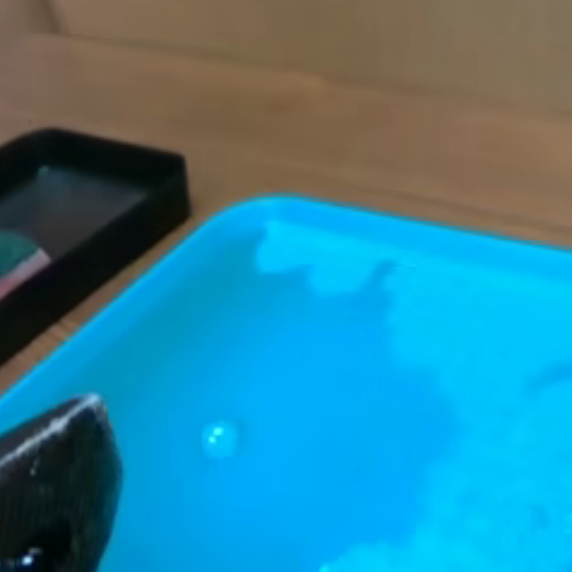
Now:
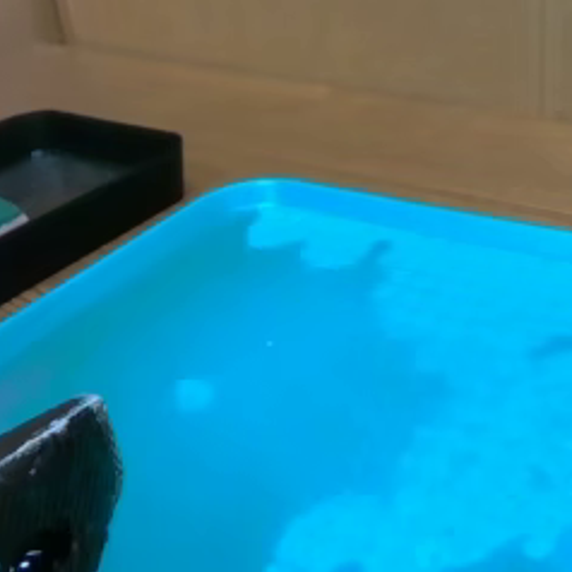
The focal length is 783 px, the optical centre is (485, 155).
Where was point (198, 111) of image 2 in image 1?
[196, 112]
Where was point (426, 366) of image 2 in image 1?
[433, 400]
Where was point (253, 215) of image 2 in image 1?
[260, 235]
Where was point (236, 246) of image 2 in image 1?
[247, 272]
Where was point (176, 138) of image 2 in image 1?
[180, 158]
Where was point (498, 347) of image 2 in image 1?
[499, 377]
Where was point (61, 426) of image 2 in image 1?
on the gripper
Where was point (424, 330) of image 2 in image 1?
[429, 361]
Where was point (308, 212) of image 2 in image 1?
[313, 230]
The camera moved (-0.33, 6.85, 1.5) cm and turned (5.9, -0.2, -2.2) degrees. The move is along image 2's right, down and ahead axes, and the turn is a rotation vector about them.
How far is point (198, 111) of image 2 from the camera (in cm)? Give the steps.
In image 1: (196, 112)
Lens distortion: small
With the camera's turn undone = (196, 112) rotated by (-5.9, 0.2, 2.2) degrees = (200, 182)
Shift in y = 182 − 111 = 71 px
Pixels from centre = 182 − 155 = 27 px
Depth = (focal length × move down − pixels from centre × move ahead) ÷ shift = (783 × 6.85 − 27 × 1.5) ÷ 71 = (5363.55 − 40.5) ÷ 71 = 5323.05 ÷ 71 = 75.0 cm
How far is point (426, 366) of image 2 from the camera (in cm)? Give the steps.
In image 1: (433, 400)
Lens distortion: small
With the camera's turn undone = (433, 400) rotated by (-5.9, 0.2, 2.2) degrees = (422, 489)
Shift in y = 489 − 366 = 123 px
Pixels from centre = 489 − 155 = 334 px
Depth = (focal length × move down − pixels from centre × move ahead) ÷ shift = (783 × 6.85 − 334 × 1.5) ÷ 123 = (5363.55 − 501) ÷ 123 = 4862.55 ÷ 123 = 39.5 cm
